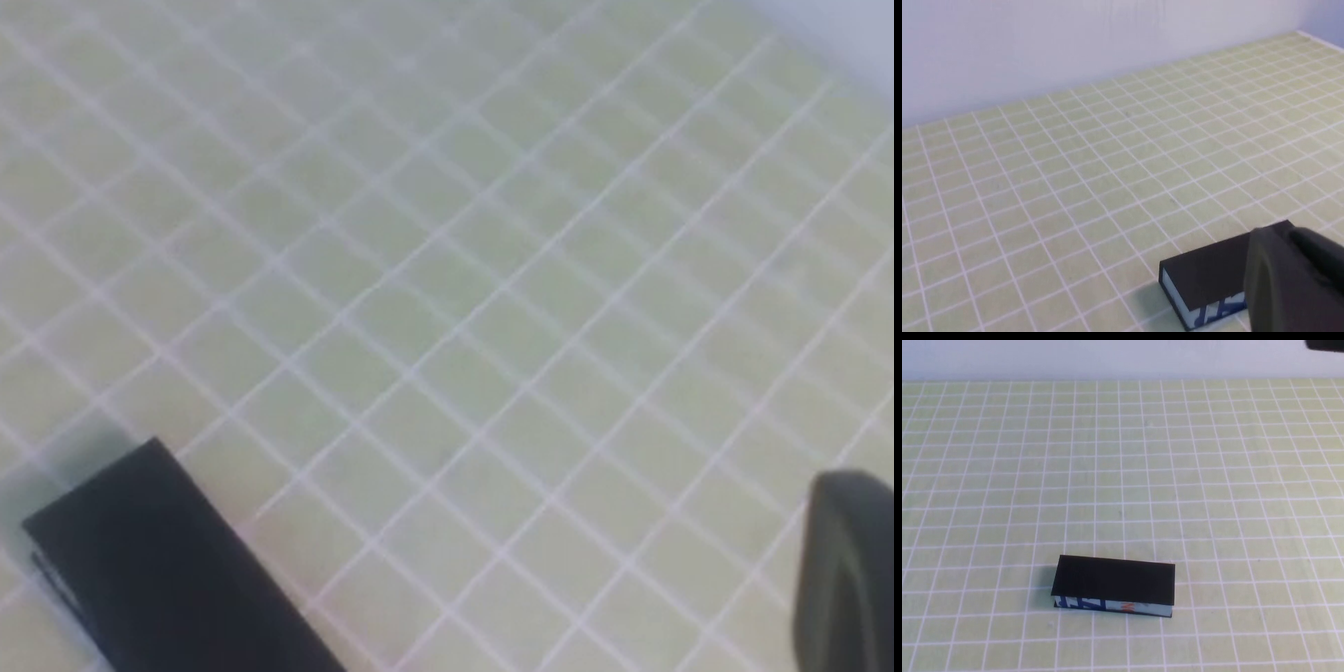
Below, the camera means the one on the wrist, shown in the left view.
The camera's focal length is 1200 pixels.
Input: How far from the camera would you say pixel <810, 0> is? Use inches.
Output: I'd say 29.4 inches.
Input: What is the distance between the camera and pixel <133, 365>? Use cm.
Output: Close to 61.4 centimetres.
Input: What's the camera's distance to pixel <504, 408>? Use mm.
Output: Somewhere near 628 millimetres.
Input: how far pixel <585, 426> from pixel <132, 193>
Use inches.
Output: I'd say 11.0 inches.
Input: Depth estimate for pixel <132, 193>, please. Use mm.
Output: Roughly 671 millimetres.
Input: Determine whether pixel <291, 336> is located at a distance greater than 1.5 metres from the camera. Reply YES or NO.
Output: NO.
